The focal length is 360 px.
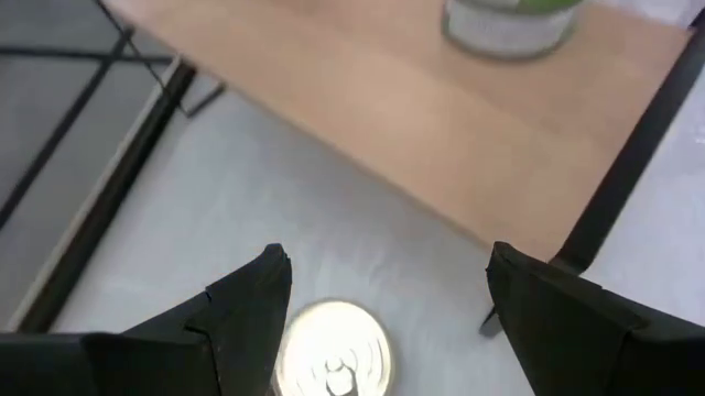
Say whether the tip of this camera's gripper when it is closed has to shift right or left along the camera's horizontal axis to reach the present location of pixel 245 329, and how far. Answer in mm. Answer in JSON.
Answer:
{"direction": "left", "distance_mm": 32}

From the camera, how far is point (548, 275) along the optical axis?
8.0 centimetres

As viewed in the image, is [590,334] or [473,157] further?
[473,157]

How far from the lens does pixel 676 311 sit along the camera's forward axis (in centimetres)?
27.9

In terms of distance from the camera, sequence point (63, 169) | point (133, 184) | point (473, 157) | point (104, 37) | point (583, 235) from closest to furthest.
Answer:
point (583, 235) < point (473, 157) < point (133, 184) < point (63, 169) < point (104, 37)

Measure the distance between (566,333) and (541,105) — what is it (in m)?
0.164

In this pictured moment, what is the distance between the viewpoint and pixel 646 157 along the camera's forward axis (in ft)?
0.489

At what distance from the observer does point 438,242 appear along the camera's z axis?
329 mm

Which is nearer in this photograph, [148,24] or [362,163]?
[362,163]

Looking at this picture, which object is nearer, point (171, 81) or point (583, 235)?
point (583, 235)

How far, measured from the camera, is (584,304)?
66 mm

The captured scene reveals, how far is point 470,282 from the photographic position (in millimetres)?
309

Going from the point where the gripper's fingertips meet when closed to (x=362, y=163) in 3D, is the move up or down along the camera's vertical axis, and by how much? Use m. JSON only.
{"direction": "up", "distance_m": 0.040}

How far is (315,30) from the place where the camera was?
25.3 cm

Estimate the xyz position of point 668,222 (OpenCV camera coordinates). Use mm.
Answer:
(278, 19, 314)

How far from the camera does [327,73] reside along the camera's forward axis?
231mm

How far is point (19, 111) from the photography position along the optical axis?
161.9cm

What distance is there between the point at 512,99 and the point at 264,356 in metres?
0.190

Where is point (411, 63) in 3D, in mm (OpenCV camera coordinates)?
(36, -89, 228)

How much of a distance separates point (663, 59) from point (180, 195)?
0.417 meters

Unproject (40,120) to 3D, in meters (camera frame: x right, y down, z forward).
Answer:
(-1.412, -0.363, 1.578)

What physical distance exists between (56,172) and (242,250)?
62.20 inches

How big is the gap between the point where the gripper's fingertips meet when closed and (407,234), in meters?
0.231

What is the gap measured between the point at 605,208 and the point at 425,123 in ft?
0.322

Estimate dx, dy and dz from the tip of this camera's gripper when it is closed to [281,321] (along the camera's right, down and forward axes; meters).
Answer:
(-0.030, 0.012, -0.016)

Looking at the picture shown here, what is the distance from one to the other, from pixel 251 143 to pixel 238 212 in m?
0.088

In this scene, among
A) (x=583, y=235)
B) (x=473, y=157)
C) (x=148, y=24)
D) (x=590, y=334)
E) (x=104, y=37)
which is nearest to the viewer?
(x=590, y=334)
